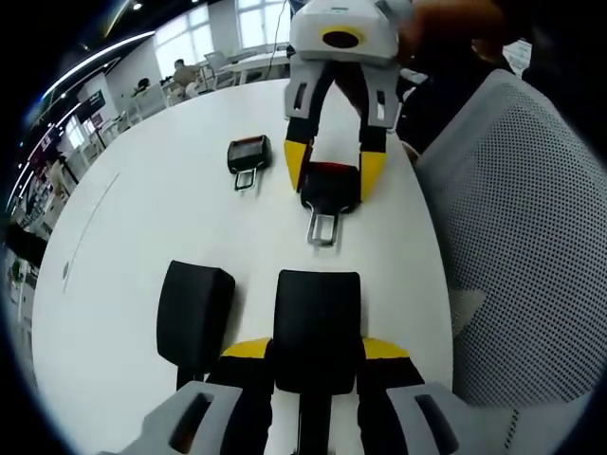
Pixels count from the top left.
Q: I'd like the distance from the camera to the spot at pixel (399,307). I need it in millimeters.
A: 135 millimeters.
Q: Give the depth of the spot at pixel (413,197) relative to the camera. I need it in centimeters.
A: That's 18.9 centimeters.
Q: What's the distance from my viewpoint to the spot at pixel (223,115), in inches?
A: It's 12.6 inches away.
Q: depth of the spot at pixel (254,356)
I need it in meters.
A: 0.081 meters or so.
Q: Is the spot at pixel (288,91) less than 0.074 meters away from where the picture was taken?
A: No.
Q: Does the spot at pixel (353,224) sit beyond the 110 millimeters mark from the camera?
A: Yes.
